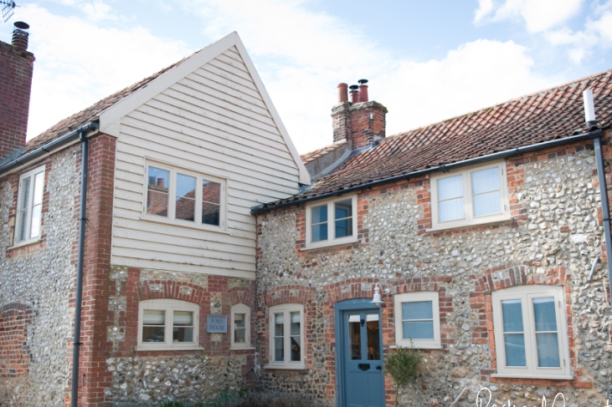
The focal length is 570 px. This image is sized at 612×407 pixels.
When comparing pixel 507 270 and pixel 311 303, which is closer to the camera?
pixel 507 270

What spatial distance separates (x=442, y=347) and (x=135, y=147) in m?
7.15

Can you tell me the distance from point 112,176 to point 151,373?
3.88 meters

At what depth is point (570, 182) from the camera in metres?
9.07

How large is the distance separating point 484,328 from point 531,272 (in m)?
1.22

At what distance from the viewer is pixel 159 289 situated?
11.5 metres

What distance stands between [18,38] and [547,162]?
517 inches

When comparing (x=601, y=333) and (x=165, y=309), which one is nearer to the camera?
(x=601, y=333)

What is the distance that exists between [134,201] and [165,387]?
372 cm

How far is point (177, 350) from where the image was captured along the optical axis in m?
11.6

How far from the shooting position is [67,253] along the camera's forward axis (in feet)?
37.1

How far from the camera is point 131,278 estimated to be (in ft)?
36.5

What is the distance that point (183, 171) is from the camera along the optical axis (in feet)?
41.3

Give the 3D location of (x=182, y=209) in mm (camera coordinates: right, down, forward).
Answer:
(-2655, 128, 12358)

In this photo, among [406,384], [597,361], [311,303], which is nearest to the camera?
[597,361]

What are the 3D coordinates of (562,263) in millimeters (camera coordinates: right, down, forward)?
(4012, 944, 8922)

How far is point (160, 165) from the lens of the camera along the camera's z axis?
39.9 feet

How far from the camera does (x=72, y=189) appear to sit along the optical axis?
1161 centimetres

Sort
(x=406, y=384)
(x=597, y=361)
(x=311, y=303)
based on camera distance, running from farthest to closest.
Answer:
(x=311, y=303)
(x=406, y=384)
(x=597, y=361)

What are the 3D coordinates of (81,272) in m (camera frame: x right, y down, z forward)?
(-4.24, 1.31, 10.81)

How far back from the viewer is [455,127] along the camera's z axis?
14056 mm

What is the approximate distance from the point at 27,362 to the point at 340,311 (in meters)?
6.55

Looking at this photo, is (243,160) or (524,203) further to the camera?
(243,160)
